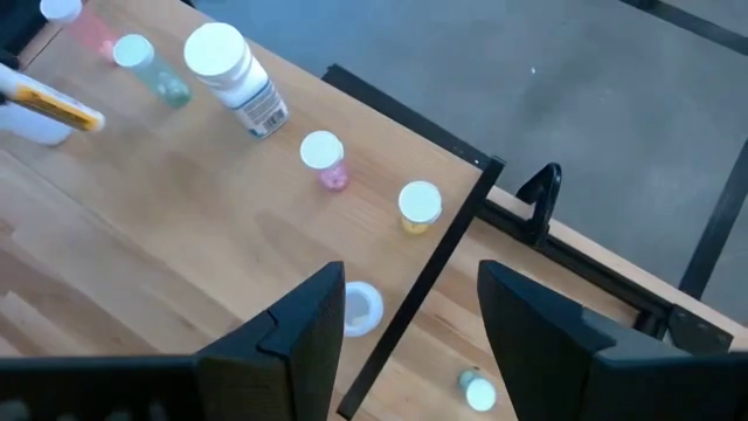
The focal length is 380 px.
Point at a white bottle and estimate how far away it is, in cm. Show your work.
Position in the image: (361, 304)
Edges: (363, 282), (363, 336)
Span in the image = 336 - 282 = 54 px
Physical span ~ 3.2 cm
Depth = focal length * physical span / span in the image = 380 * 3.2 / 54 = 22.5 cm
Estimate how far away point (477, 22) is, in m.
1.461
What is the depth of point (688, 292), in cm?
121.0
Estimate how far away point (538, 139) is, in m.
1.341
